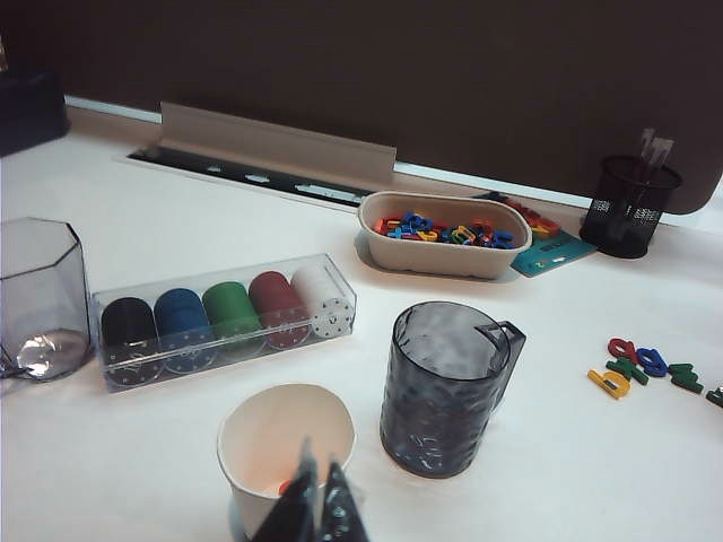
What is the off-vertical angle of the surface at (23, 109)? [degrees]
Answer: approximately 1 deg
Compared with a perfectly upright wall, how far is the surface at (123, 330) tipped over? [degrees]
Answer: approximately 88 deg
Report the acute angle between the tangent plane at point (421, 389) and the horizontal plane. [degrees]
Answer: approximately 89 deg
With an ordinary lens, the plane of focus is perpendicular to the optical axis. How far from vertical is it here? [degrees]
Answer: approximately 34 deg
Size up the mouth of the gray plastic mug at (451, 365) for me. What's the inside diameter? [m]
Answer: approximately 0.07 m
